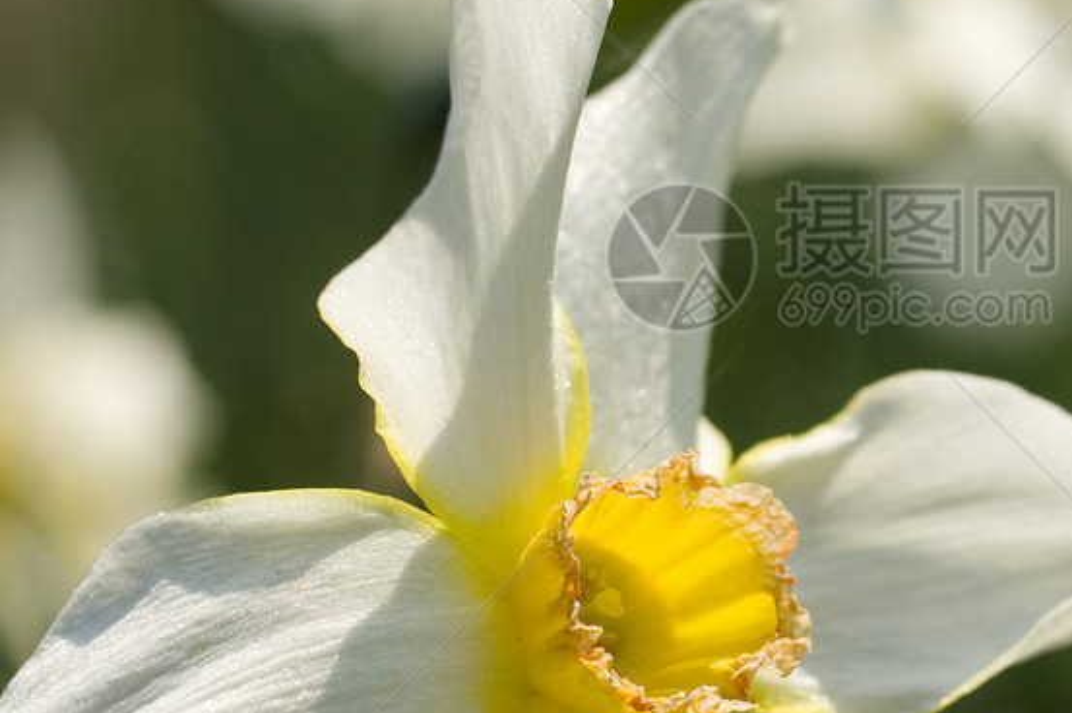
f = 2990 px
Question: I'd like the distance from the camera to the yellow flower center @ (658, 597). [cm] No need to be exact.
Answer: 18cm

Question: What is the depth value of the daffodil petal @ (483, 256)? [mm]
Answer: 168mm

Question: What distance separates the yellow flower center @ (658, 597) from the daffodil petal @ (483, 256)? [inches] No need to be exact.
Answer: 1in

